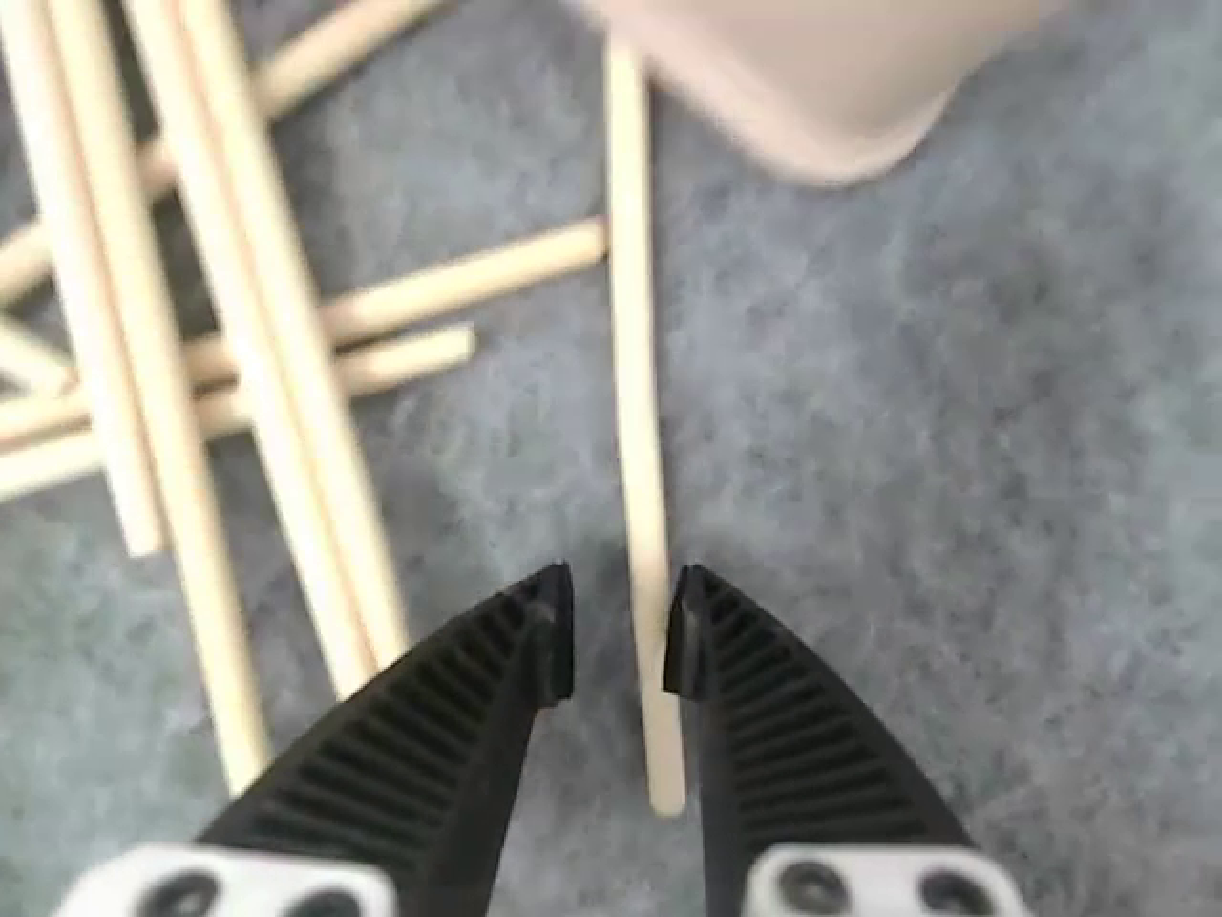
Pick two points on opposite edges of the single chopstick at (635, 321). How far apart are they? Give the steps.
Real span ≈ 11.6 cm
Opposite edges: (621, 46), (662, 816)
Span in pixels = √((662 - 621)² + (816 - 46)²) = 771 px
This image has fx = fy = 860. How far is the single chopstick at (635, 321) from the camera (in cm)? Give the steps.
Distance from the camera = focal length · real span / span in pixels = 860 · 11.6 / 771 = 12.9 cm
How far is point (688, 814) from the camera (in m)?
0.136
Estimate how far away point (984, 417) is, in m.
0.142
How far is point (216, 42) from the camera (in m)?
0.114
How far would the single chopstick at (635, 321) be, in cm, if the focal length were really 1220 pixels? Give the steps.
Distance from the camera = focal length · real span / span in pixels = 1220 · 11.6 / 771 = 18.4 cm
